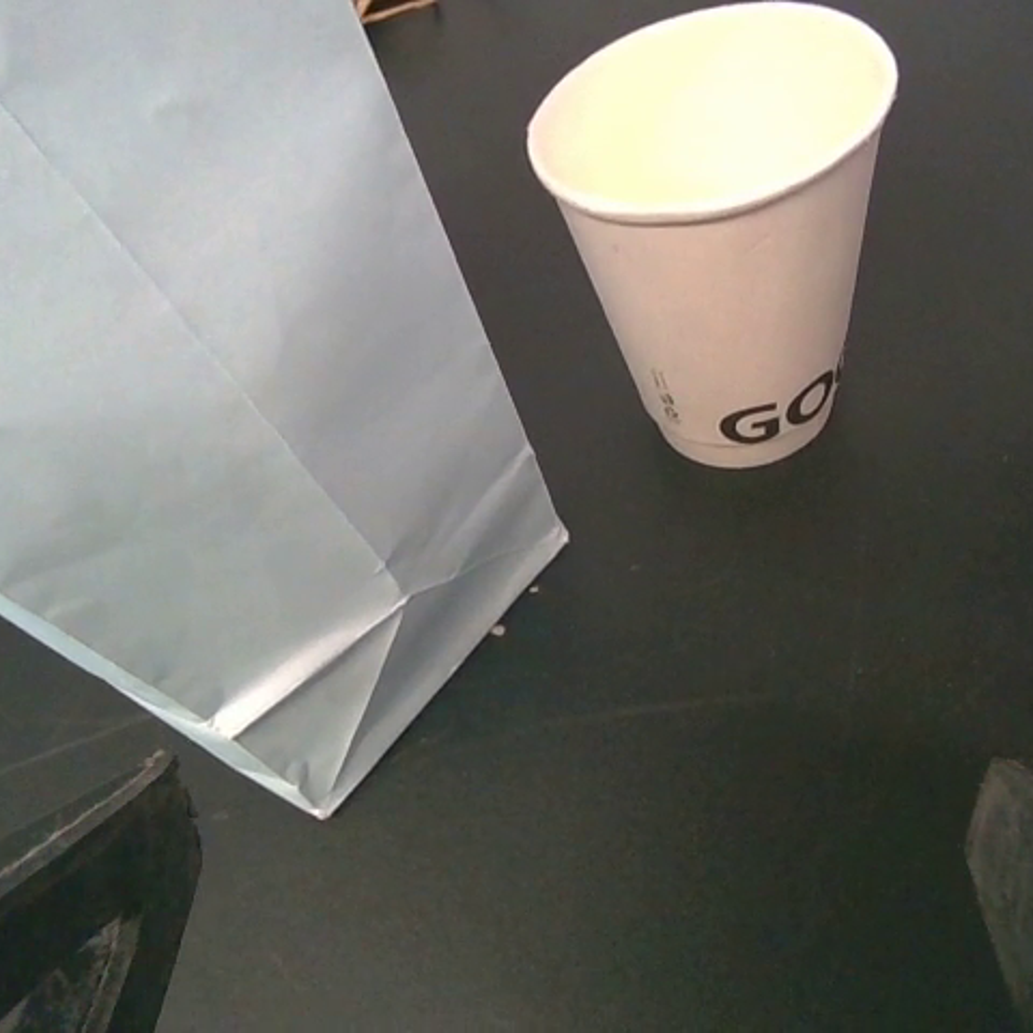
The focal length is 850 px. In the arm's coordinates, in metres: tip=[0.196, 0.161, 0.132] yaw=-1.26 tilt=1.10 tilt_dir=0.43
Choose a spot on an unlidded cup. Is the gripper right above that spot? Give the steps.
Unlidded cup: pixel (704, 151)
Going straight down, the gripper lands at: (708, 974)
Offset right in the picture ~ 0.028 m
Offset up in the picture ~ 0.200 m
Picture right, in the arm's axes = (cos(yaw), sin(yaw)) = (cos(-1.26), sin(-1.26)) = (0.306, -0.952)
Picture up, in the arm's axes = (-sin(yaw), cos(yaw)) = (0.952, 0.306)
Move = offset right * picture right + offset up * picture up = 0.028 * (0.306, -0.952) + 0.200 * (0.952, 0.306) = (0.199, 0.035) m
New position = tip + move = (0.196, 0.161) + (0.199, 0.035) = (0.395, 0.196) m
Distance to move = sqrt(0.199**2 + 0.035**2) = 0.202 m
Lined up (within 0.02 m)? 0.202 >= 0.02, so no
